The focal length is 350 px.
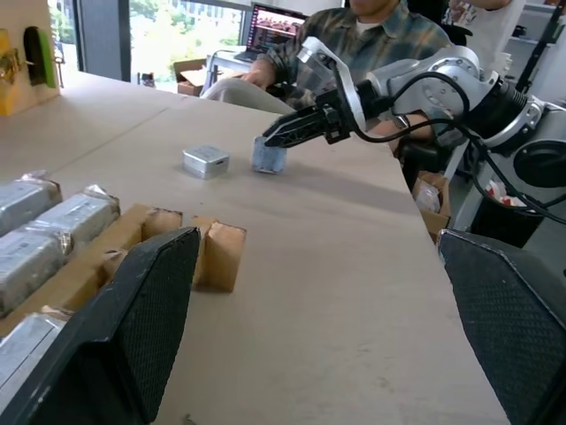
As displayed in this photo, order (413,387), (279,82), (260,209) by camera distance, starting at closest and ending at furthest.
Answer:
(413,387), (260,209), (279,82)

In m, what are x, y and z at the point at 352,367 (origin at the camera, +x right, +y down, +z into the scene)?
(0.044, 0.094, 0.219)

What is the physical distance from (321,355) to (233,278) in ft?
0.254

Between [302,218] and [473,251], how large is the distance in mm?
273

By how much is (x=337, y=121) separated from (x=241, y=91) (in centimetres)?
44.4

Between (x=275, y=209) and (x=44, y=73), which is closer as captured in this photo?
(x=275, y=209)

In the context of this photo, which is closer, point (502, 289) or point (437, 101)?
point (502, 289)

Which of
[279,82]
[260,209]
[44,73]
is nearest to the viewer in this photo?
[260,209]

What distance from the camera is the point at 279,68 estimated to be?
113.3 cm

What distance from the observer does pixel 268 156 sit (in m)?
0.411

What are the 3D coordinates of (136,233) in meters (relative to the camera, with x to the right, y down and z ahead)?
(-0.095, 0.012, 0.229)

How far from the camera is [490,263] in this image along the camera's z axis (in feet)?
0.259

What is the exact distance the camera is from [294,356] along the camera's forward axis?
8.57 inches

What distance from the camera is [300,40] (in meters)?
1.084

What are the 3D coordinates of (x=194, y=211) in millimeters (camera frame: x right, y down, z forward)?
(-83, -4, 331)

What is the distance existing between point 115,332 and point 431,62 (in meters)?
0.385

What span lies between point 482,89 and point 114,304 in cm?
38.4

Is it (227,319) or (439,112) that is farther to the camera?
(439,112)

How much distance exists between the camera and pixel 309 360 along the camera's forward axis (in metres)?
0.217

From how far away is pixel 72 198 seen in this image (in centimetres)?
22.8

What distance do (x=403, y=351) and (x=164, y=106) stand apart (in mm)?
527

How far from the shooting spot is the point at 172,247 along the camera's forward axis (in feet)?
0.274

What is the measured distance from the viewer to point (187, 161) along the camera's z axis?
1.278 ft
